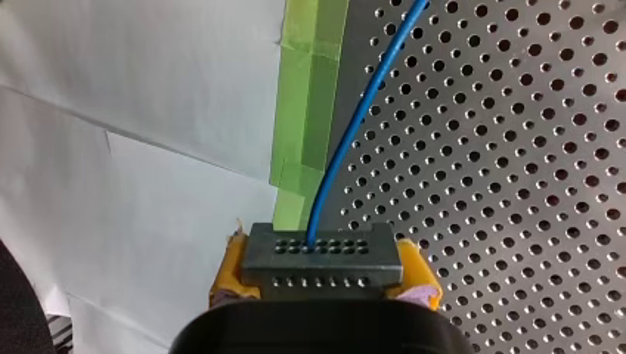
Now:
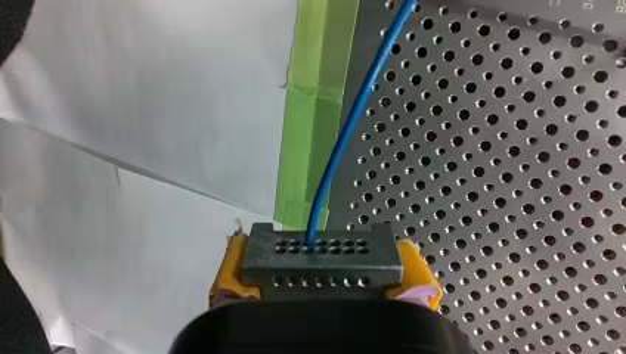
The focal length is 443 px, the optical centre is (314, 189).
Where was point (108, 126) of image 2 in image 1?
[95, 88]
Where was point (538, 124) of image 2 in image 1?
[544, 79]
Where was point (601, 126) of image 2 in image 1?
[609, 80]
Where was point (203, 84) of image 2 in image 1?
[193, 42]
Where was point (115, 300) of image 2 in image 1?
[109, 268]
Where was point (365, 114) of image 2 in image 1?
[364, 71]
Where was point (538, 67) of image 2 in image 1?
[545, 18]
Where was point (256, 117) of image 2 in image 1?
[249, 76]
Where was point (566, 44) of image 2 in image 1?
out of view
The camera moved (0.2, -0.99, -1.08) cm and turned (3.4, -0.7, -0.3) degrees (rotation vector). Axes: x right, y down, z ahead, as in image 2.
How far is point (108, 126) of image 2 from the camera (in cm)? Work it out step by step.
Same point in image 1: (95, 88)
Lens distortion: small
With the camera's turn undone = (95, 88) rotated by (-3.4, 0.7, 0.3) degrees = (105, 115)
Shift in y = 115 − 126 = -11 px
Pixels from centre = 115 − 189 = -74 px
Depth = (focal length × move down − pixels from centre × move ahead) / shift = (443 × (-0.99) − (-74) × (-1.08)) / (-11) = (-438.57 − 79.92) / (-11) = -518.49 / (-11) = 47.1 cm
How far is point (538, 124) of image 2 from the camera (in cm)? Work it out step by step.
Same point in image 1: (544, 79)
Lens distortion: small
With the camera's turn undone = (544, 79) rotated by (-3.4, 0.7, 0.3) degrees = (548, 107)
Shift in y = 107 − 124 = -17 px
Pixels from centre = 107 − 189 = -82 px
Depth = (focal length × move down − pixels from centre × move ahead) / shift = (443 × (-0.99) − (-82) × (-1.08)) / (-17) = (-438.57 − 88.56) / (-17) = -527.13 / (-17) = 31.0 cm
